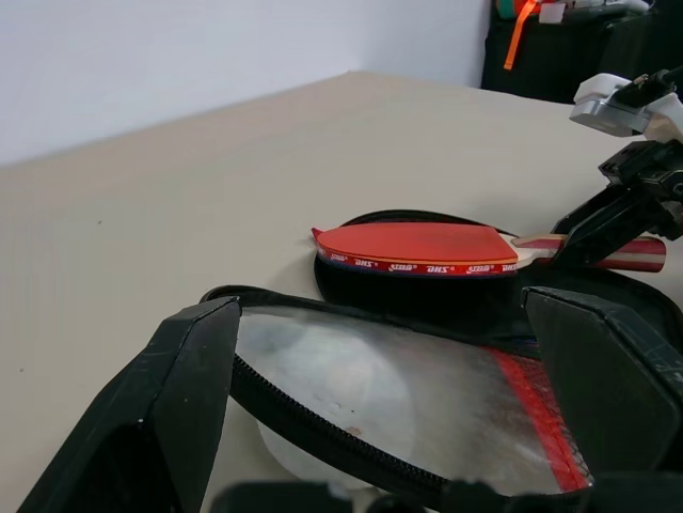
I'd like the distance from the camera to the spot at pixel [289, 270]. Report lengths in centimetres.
33.1 centimetres, roughly.
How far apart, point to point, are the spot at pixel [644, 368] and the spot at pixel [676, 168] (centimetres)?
It's about 22.9 centimetres.
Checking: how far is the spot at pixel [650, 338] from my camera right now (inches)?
Roughly 2.7 inches from the viewpoint.
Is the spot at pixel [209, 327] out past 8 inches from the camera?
no
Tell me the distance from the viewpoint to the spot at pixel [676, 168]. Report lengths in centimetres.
Roughly 23.1 centimetres from the viewpoint.
